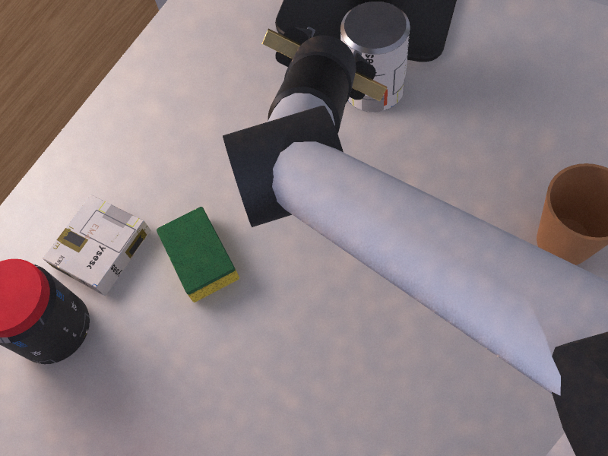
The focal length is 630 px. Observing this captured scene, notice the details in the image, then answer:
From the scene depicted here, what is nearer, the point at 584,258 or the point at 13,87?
the point at 584,258

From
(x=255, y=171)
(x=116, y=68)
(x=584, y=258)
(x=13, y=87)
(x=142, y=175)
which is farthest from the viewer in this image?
(x=13, y=87)

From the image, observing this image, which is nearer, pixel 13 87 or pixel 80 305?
pixel 80 305

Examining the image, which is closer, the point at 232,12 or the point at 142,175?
the point at 142,175

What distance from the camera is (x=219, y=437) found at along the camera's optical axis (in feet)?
2.00

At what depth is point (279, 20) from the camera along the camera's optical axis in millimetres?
823

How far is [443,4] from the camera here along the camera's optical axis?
0.81m

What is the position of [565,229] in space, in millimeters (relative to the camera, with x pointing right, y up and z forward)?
(238, -1, 577)

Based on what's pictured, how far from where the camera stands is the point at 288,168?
14.24 inches

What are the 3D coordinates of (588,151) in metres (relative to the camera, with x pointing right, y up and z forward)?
(0.320, 0.086, 0.712)

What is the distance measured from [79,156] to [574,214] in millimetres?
570

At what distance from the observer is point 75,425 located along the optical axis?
0.63 m

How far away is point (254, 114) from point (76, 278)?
11.11 inches

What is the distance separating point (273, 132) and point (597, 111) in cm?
51.0

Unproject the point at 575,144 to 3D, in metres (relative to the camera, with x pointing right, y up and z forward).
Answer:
(0.307, 0.095, 0.718)

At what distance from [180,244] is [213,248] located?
0.121 ft

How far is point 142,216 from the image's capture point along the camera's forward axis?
72.5 centimetres

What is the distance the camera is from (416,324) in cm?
64.3

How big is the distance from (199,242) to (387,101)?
0.895 feet

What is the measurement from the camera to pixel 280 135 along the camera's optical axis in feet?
1.24

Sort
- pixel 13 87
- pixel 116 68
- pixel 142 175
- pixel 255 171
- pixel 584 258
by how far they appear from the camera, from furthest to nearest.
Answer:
1. pixel 13 87
2. pixel 116 68
3. pixel 142 175
4. pixel 584 258
5. pixel 255 171

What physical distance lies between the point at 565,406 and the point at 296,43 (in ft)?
1.39

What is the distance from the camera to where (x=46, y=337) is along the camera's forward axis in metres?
0.60
